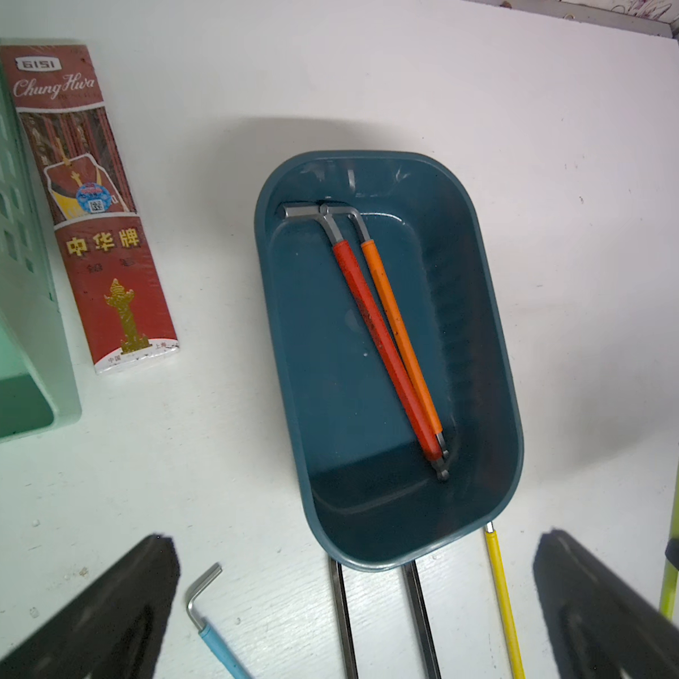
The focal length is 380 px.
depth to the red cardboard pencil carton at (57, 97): 23.7 centimeters.
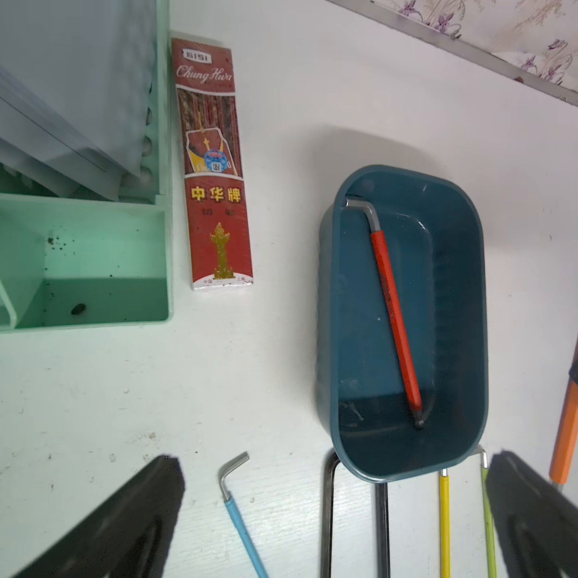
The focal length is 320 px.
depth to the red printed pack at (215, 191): 26.8 centimeters.
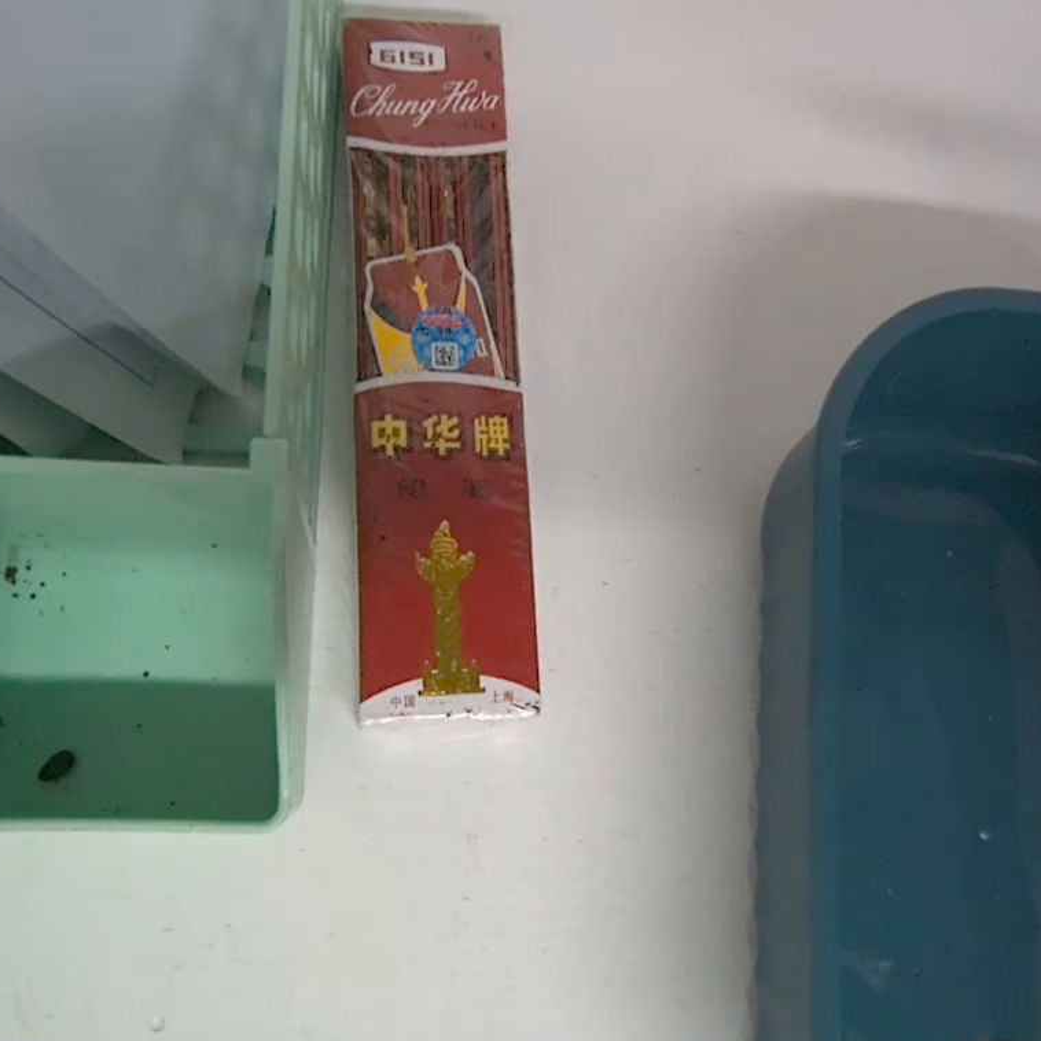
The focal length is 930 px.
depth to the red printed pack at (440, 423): 25.4 centimeters.
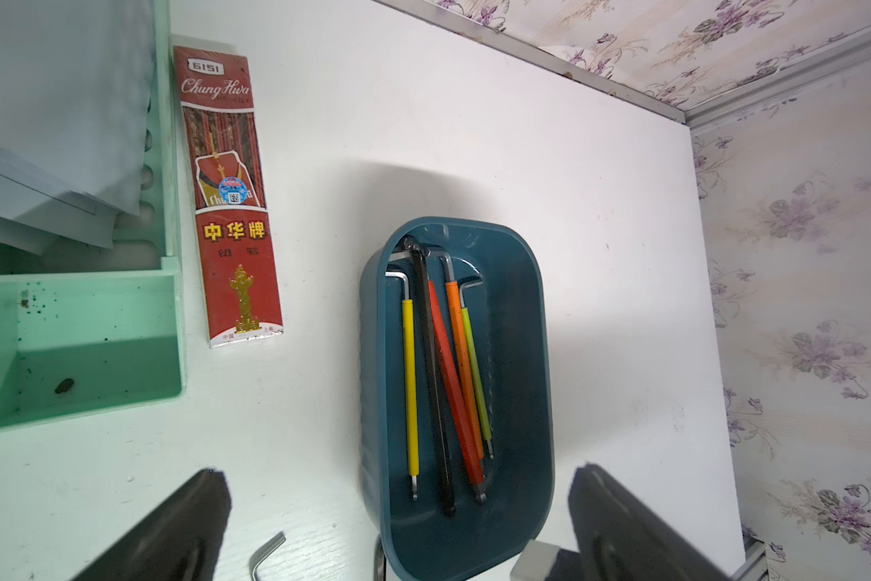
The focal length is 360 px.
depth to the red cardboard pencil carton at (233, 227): 25.3 centimeters.
